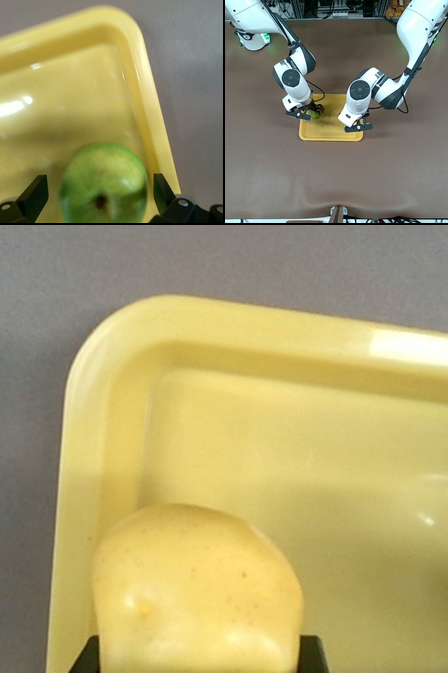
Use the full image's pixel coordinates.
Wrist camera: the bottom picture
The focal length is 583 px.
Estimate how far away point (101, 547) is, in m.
0.138
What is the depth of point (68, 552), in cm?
21.4
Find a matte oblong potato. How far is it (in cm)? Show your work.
Pixel: (198, 633)
Endpoints: (101, 664), (297, 664)
Apparent size = 297 - 101 = 196 px
Real size ~ 4.4 cm
Distance from the camera = focal length * real size / apparent size = 583 * 4.4 / 196 = 13.1 cm
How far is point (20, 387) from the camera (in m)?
0.223
